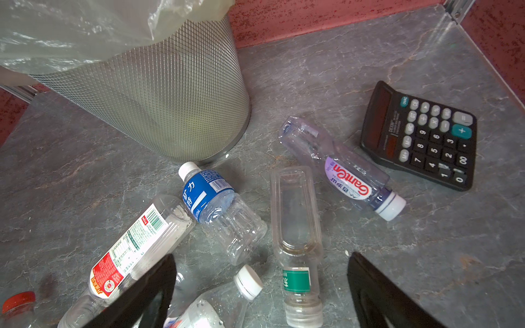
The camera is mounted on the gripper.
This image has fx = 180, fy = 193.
After the wrist spins the camera half a turn around its viewing axis, where would the white cap @ [248, 283] be relative to the black calculator: left or right?
right
From the camera's view, the blue-labelled bottle @ [225, 215] is on which side of the black calculator: right or left?
left
If you pan a magnifier downward starting at the photo's top edge, which of the white cap @ [248, 283] or the blue-labelled bottle @ [225, 215] does it pass over first?
the blue-labelled bottle
Taking the top-left corner as the origin, which would have the maximum y pixel coordinate, the black calculator or the blue-labelled bottle @ [225, 215]?
the blue-labelled bottle
